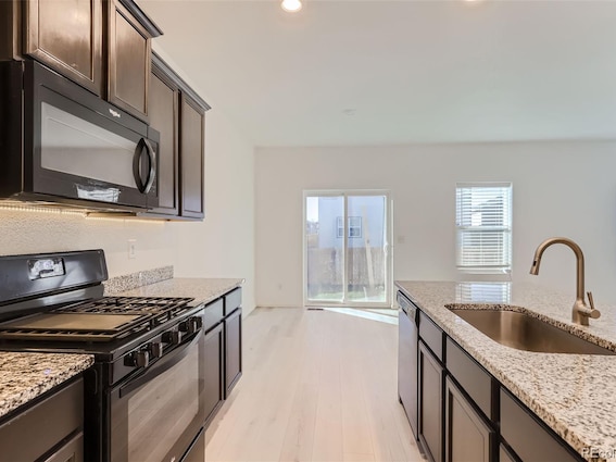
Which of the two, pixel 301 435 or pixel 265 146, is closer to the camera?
pixel 301 435

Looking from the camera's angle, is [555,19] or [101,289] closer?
[101,289]

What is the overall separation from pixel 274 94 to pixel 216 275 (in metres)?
2.07

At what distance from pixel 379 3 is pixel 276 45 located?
2.77 feet

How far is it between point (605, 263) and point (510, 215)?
5.42ft

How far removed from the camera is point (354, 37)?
254 cm

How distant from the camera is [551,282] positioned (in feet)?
18.6

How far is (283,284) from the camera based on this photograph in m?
5.96

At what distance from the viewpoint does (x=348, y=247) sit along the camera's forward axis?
19.6 feet

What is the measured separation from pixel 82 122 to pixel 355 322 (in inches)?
173

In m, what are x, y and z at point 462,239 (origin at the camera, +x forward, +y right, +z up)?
(5.77, 2.58, -0.15)

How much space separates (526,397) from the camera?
2.69ft

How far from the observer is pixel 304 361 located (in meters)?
3.47

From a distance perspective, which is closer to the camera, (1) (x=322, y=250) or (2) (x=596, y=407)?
(2) (x=596, y=407)

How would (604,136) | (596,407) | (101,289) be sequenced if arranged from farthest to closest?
1. (604,136)
2. (101,289)
3. (596,407)

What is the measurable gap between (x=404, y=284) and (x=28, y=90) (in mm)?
2390

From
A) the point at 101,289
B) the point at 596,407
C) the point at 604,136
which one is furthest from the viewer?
the point at 604,136

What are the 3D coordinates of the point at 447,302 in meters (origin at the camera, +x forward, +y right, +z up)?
(1.91, 0.77, -0.40)

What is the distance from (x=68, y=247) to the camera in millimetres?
1761

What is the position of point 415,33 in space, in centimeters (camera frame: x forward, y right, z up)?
(251, 78, 144)

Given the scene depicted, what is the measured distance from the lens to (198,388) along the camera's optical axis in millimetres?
1806

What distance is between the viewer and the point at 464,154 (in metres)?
5.70

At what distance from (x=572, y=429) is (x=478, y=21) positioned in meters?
2.60
